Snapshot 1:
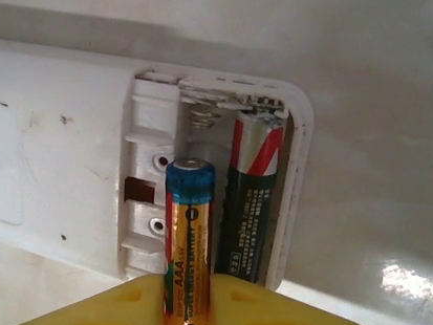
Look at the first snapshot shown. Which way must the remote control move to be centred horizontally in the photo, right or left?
right
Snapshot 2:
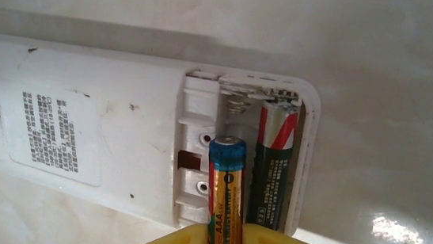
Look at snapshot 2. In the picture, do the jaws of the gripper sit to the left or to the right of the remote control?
right
